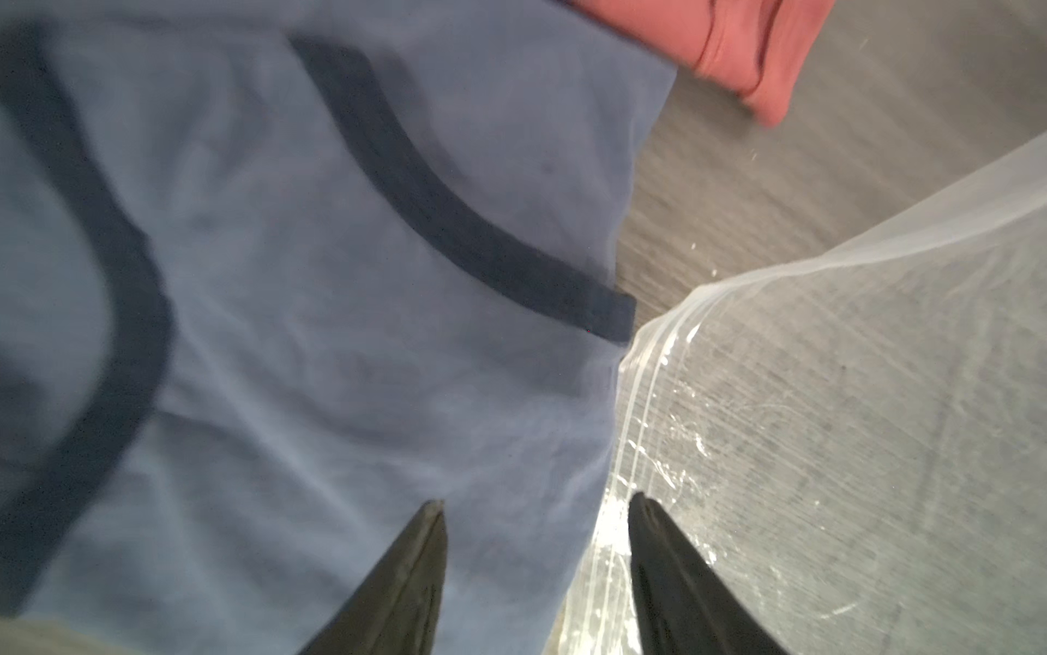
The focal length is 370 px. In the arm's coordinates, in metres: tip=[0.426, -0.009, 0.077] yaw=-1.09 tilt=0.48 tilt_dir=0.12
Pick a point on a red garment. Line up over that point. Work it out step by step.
Red garment: at (743, 44)
Spot straight below the gripper: (505, 461)
Offset right in the image ≈ 0.088 m
Offset up in the image ≈ 0.146 m
Image right, in the arm's axes = (cos(yaw), sin(yaw)) = (cos(-1.09), sin(-1.09)) = (0.462, -0.887)
Image up, in the arm's axes = (-sin(yaw), cos(yaw)) = (0.887, 0.462)
Move = offset right × image right + offset up × image up = 0.088 × (0.462, -0.887) + 0.146 × (0.887, 0.462) = (0.170, -0.011) m
New position = tip + move = (0.426, -0.009) + (0.170, -0.011) = (0.596, -0.020) m
Length of the move = √(0.170² + (-0.011)²) = 0.170 m
Lined up to begin with (within 0.02 m)? 0.170 ≥ 0.02, so no
